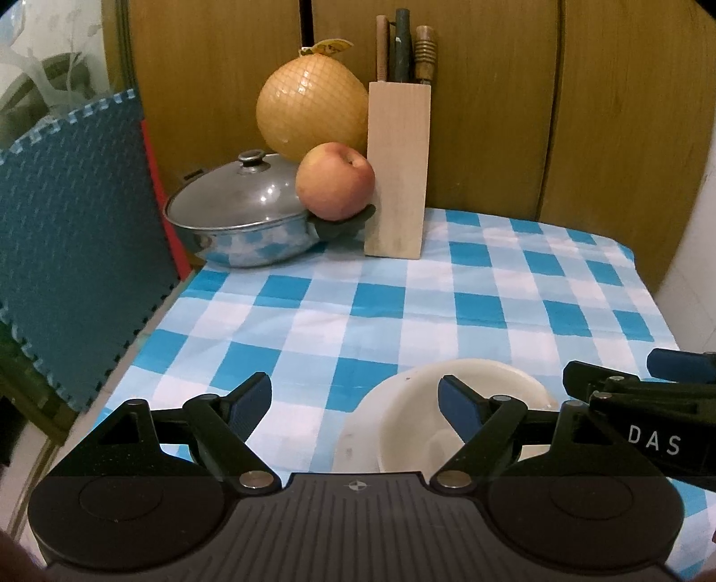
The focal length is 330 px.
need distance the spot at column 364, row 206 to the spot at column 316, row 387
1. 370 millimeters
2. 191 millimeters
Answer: 2
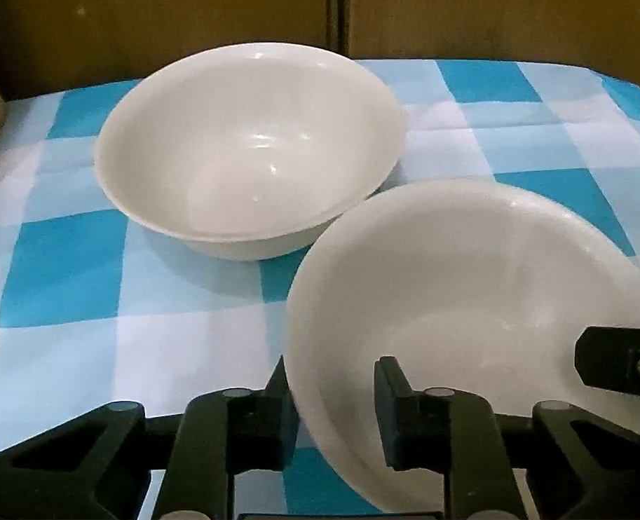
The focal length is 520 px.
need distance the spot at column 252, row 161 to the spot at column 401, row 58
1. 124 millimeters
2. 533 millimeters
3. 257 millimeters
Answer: 1
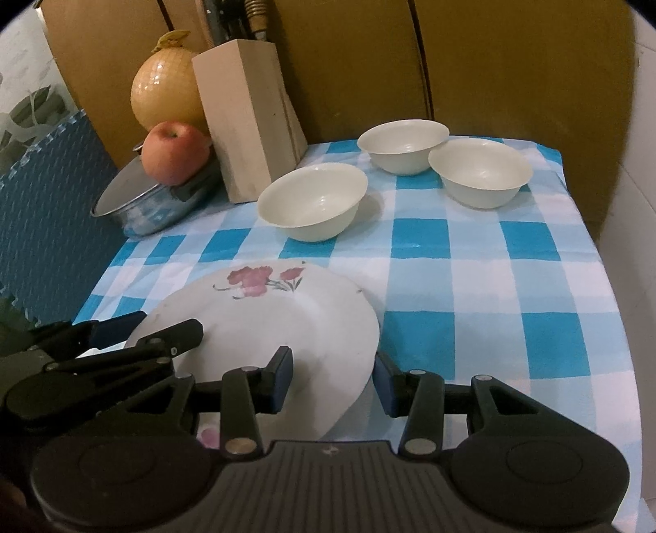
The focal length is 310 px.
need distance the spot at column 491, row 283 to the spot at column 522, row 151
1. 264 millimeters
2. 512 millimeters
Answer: 1
